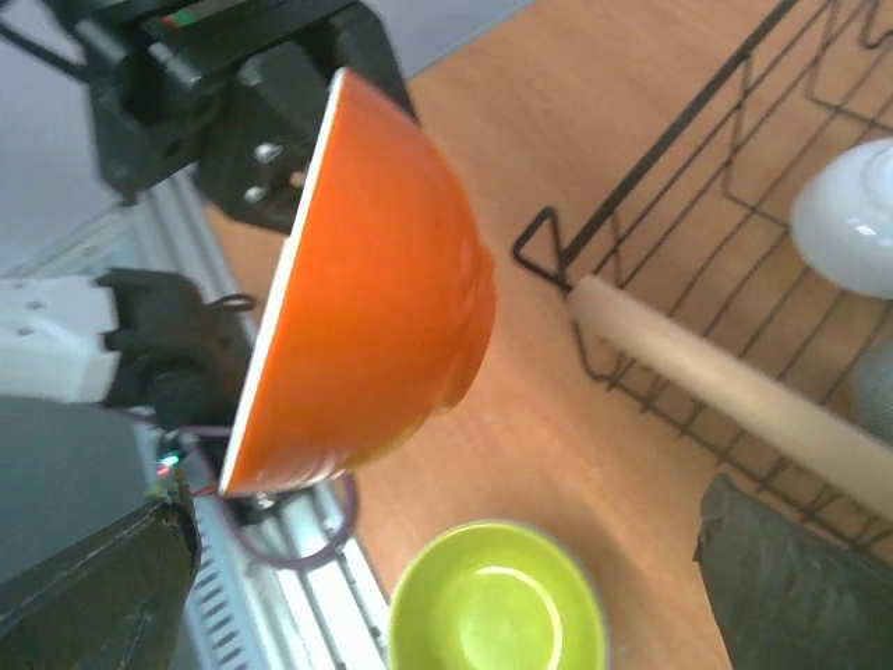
Prompt: From the tips of the fingers, how far is it to the white bowl at (842, 215)? No need to be exact. Say it as you would aloud.
Response: Fifteen inches

Prompt: Along the gripper's pointing direction, would the yellow-green bowl at (491, 596) lie beyond a 13 inches advance?
Response: Nope

Prompt: How much more forward travel do the fingers need to be level with the orange bowl at (377, 324)? No need to be exact. Say it as you would aloud.
Response: One inch

